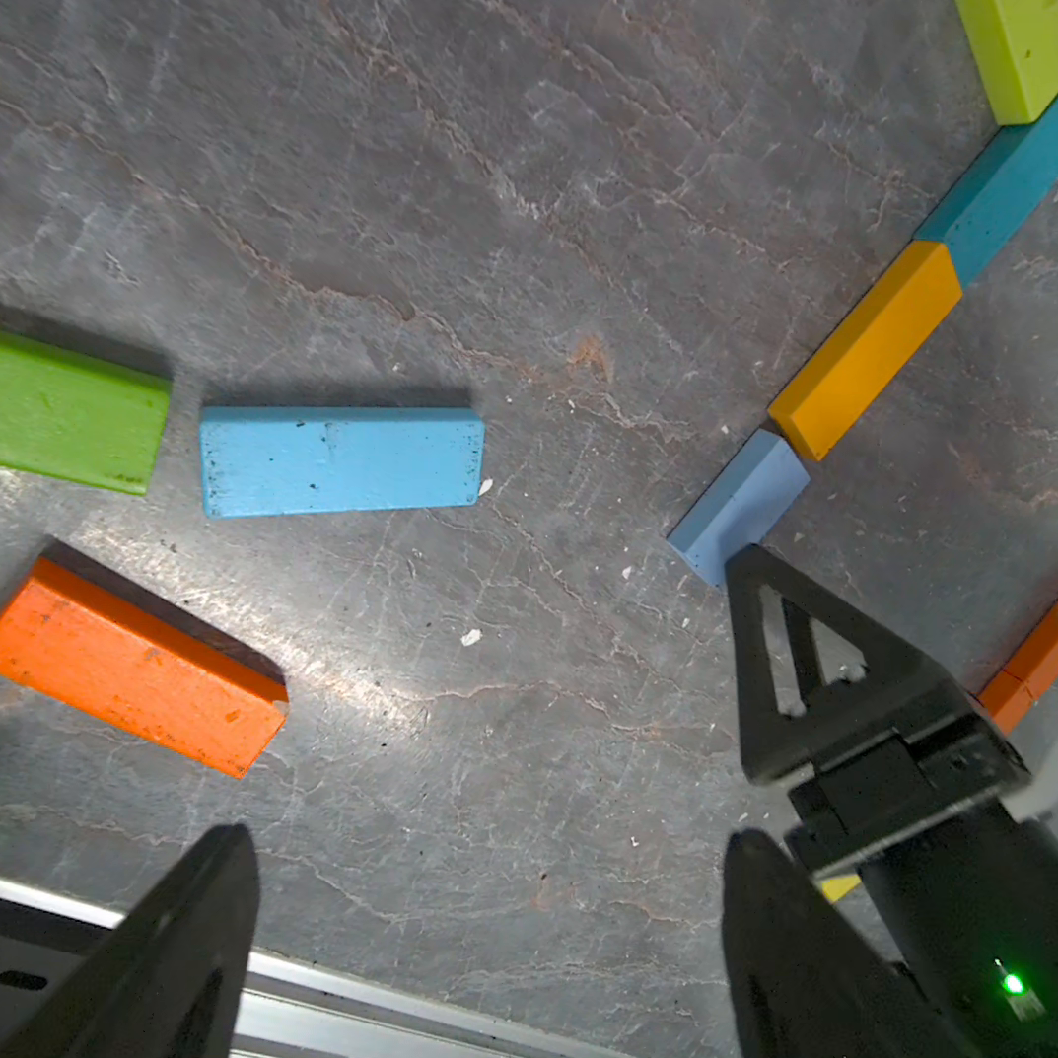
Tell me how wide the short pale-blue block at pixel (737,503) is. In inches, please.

It measures about 1.3 inches.

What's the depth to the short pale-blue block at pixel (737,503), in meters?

The camera is 0.272 meters from the short pale-blue block at pixel (737,503).

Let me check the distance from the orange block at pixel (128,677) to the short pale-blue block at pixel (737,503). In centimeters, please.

It's about 23.0 centimeters.

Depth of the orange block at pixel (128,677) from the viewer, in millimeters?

I'd say 202 millimeters.

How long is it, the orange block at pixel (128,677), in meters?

Maybe 0.088 meters.

